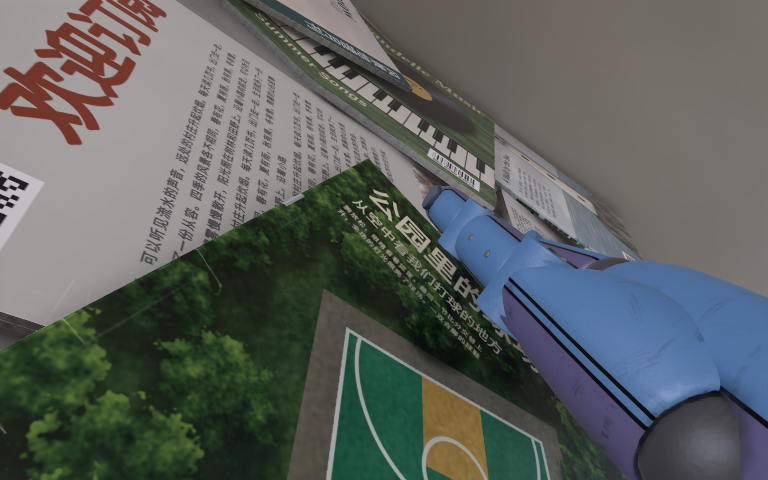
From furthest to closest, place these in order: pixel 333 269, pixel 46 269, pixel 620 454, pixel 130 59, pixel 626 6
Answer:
pixel 626 6 > pixel 130 59 > pixel 333 269 > pixel 46 269 > pixel 620 454

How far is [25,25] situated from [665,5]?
556 millimetres

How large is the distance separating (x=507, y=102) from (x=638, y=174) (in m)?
0.169

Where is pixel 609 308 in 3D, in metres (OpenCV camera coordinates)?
(0.041, 0.012, 0.096)

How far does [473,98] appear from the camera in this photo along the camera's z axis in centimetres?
59.7

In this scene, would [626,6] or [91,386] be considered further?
[626,6]

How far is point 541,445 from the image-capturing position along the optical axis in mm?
188

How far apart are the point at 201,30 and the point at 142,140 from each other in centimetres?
11.4

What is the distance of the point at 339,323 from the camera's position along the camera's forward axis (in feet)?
0.527

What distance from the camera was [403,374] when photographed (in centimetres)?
16.5

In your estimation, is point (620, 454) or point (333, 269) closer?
point (620, 454)

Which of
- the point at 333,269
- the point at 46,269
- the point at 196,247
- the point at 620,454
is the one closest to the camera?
the point at 620,454

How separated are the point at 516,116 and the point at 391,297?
463 mm

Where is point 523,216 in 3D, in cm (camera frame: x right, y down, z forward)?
(10.6, -1.8, 39.9)

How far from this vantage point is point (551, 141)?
0.598 metres

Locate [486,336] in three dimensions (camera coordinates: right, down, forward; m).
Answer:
(0.041, 0.039, 0.212)

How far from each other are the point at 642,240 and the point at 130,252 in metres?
0.611

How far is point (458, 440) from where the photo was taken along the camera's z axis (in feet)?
0.532

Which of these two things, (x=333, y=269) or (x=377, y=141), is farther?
(x=377, y=141)

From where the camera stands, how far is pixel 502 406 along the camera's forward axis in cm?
18.8

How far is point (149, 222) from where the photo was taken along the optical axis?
5.84 inches

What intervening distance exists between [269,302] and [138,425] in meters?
0.050

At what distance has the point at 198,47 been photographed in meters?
0.242
